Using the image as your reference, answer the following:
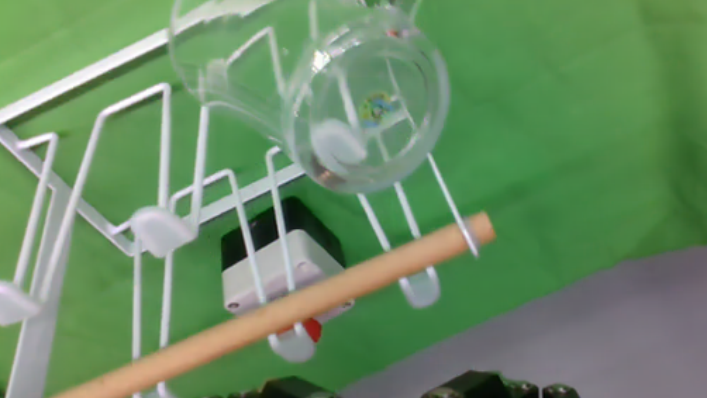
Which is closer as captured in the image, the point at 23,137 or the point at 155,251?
the point at 155,251

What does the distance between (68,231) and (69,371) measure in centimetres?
26.2

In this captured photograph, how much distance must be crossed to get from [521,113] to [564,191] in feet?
0.328

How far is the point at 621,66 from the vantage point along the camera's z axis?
45.1 centimetres

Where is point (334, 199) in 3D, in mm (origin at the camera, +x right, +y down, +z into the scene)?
(-14, 0, 482)

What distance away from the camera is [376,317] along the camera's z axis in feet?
1.960

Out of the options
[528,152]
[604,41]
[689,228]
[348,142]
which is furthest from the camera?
[689,228]

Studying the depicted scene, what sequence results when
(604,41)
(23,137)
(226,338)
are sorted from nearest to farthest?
(226,338), (23,137), (604,41)

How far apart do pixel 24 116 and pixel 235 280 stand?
0.167 meters

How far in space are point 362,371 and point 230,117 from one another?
13.58 inches

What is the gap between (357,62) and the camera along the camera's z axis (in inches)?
9.15

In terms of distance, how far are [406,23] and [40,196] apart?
22.3 centimetres

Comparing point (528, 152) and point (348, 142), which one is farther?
point (528, 152)

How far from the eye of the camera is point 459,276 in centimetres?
58.1

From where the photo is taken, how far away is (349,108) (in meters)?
0.242

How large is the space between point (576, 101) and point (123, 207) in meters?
0.333

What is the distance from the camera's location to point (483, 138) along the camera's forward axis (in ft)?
1.554

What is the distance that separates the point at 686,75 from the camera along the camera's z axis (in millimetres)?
452

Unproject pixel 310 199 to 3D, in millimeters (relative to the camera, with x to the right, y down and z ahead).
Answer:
(-32, 0, 479)

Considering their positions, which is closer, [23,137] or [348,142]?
[348,142]

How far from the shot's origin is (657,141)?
0.503m

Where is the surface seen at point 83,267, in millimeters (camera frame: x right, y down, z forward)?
(-195, 50, 477)

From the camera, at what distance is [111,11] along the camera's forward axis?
0.361 m
